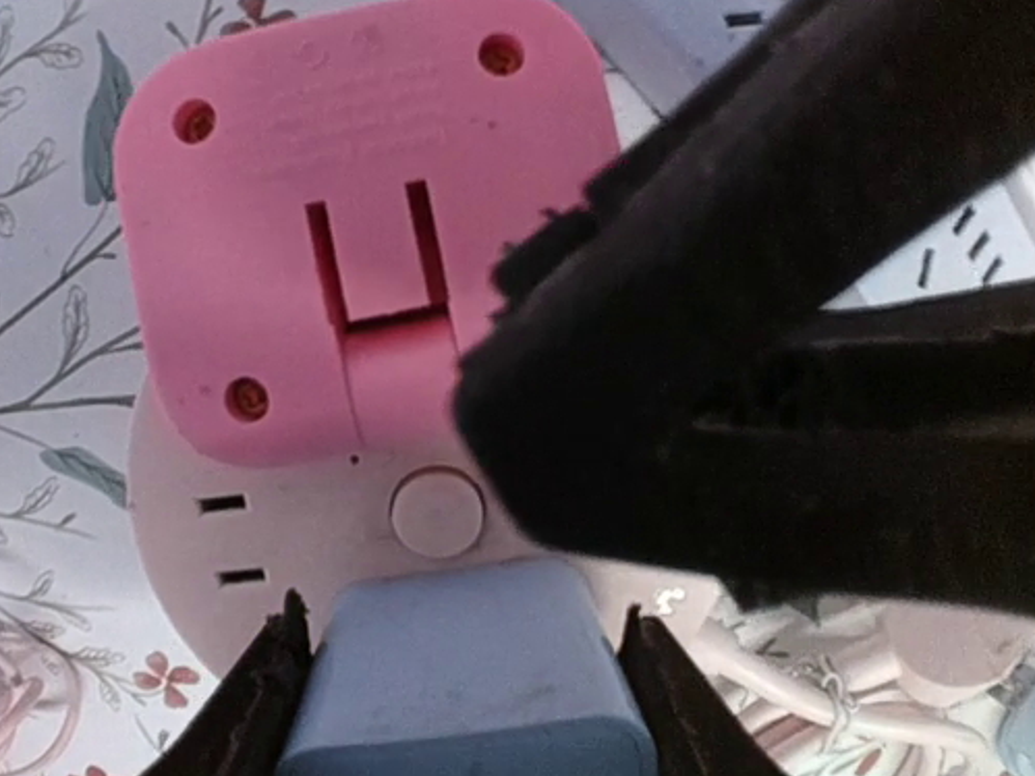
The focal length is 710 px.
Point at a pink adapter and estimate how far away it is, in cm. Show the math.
Location: (332, 175)
Edges: (334, 15), (422, 438)
Apparent size = √((422 - 334)² + (438 - 15)²) = 432 px
Actual size ≈ 5.4 cm
Distance from the camera = focal length × actual size / apparent size = 710 × 5.4 / 432 = 8.9 cm
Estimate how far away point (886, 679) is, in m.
0.140
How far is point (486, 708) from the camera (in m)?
0.065
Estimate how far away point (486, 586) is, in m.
0.096
